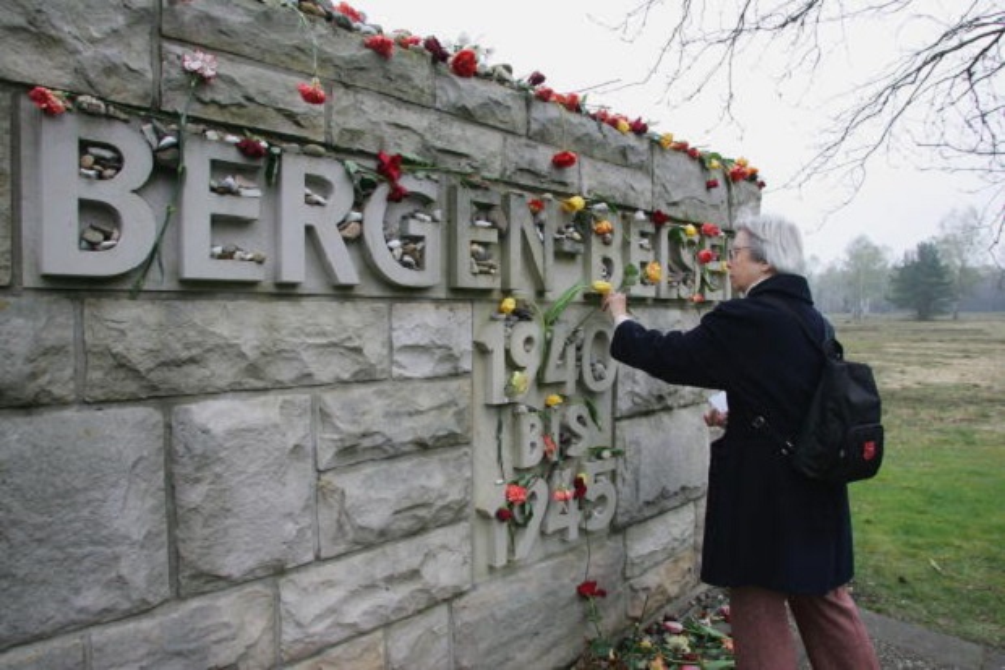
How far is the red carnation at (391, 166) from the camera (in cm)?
222.5
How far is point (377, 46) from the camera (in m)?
2.23
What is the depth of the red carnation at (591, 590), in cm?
305.3
